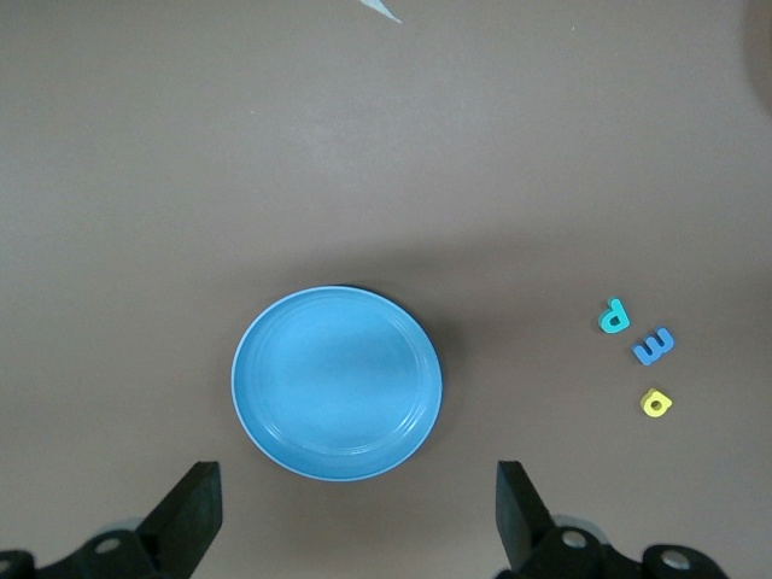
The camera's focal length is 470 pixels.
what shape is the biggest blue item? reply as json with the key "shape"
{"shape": "round"}
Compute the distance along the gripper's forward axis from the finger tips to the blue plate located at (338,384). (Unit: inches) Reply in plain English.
The forward offset of the blue plate located at (338,384) from the gripper's fingertips along the gripper's pointing direction is 11.4 in.
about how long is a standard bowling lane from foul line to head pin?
about 60 feet (18 m)
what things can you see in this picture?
there's a blue plate, three small colorful letter-shaped pieces, two black gripper fingers and a pale pointed bit of something at the top edge.
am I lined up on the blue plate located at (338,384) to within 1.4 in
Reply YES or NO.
NO
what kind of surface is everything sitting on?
a plain greyish flat surface
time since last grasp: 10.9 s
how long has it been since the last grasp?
10.9 s
